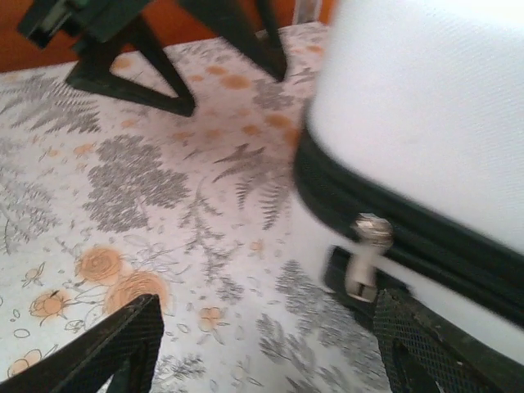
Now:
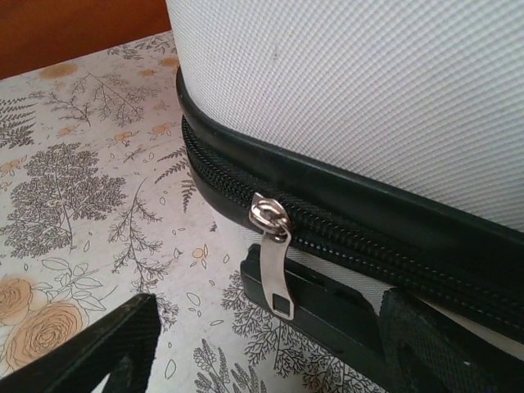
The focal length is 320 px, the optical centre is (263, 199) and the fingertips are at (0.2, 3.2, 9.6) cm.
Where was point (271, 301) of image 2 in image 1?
[353, 288]
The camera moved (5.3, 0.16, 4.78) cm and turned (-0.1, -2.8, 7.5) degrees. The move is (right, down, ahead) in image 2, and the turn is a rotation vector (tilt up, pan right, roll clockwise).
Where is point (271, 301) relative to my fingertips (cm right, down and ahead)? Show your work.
In image 1: (353, 288)
Lens distortion: small
Without the rotation = (353, 288) rotated by (0.1, 2.8, -7.5) degrees = (381, 275)
Disparity in x = 381 - 271 = 110 px
Pixels from centre = 381 - 263 = 118 px
Depth = (focal length · move right - pixels from centre · move ahead) / disparity = (320 · 5.3 - 118 · 4.78) / 110 = (1696 - 564.04) / 110 = 1131.96 / 110 = 10.3 cm
Right of the camera = (x - centre x) · depth / focal length = (271 - 263) · 10.3 / 320 = 0.3 cm
Down from the camera = (y - centre y) · depth / focal length = (301 - 199) · 10.3 / 320 = 3.3 cm
Offset = (right, down, depth) - fingertips = (0.3, 3.3, 10.3) - (0.2, 3.2, 9.6) = (0.1, 0.1, 0.7) cm
Between the fingers? maybe
